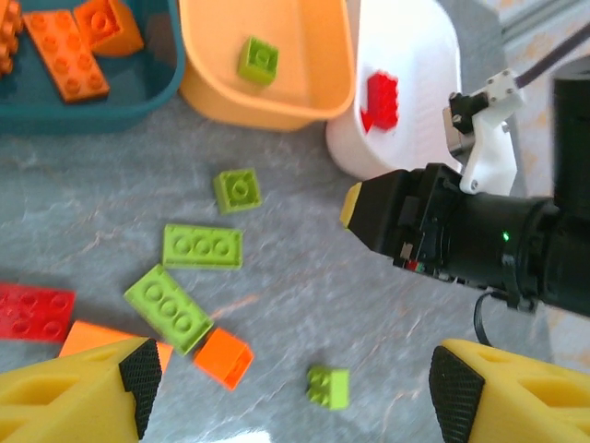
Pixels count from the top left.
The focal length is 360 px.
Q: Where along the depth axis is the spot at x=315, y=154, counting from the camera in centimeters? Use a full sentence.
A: From the viewpoint of this photo, the spot at x=315, y=154 is 38.5 cm away.
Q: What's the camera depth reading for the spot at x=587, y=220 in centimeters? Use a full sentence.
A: In this image, the depth of the spot at x=587, y=220 is roughly 17.0 cm.
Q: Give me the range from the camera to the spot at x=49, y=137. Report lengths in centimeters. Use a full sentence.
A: The spot at x=49, y=137 lies at roughly 25.6 cm from the camera.
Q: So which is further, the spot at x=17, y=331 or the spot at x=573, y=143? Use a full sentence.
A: Seen from the camera, of the spot at x=17, y=331 and the spot at x=573, y=143 the further one is the spot at x=17, y=331.
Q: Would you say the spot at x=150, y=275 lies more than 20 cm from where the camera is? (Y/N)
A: Y
